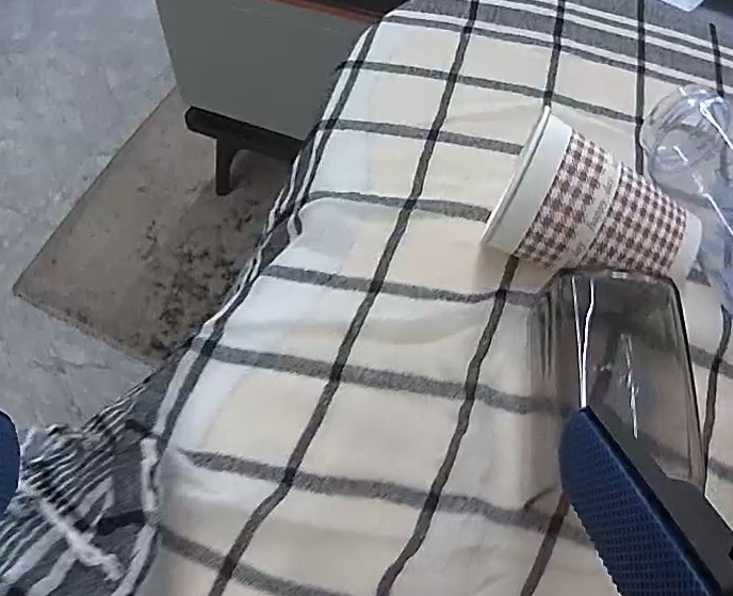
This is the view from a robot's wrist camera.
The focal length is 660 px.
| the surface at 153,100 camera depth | 105.8 centimetres. |
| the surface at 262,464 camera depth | 26.7 centimetres. |
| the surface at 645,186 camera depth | 27.5 centimetres. |
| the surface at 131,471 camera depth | 23.7 centimetres. |
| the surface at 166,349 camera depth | 82.0 centimetres. |
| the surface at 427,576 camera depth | 24.6 centimetres. |
